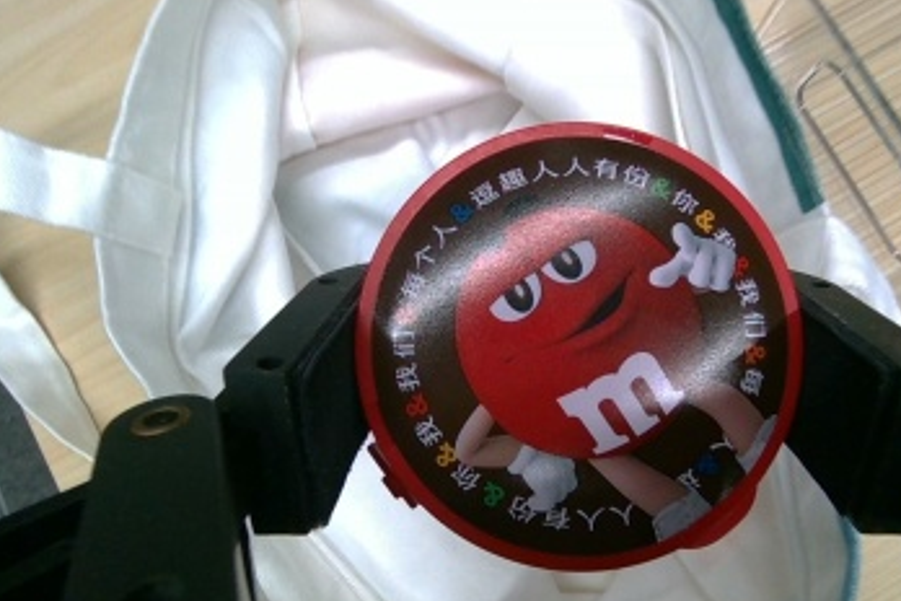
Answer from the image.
I'd like to know which is nearer the camera: the cloth bag @ <306, 97> or the round red-rimmed tin @ <578, 327>.
Answer:
round red-rimmed tin
Before I pick it up, is the round red-rimmed tin @ <578, 327> wider than 2.9 centimetres? Reply YES or NO.
Answer:
YES
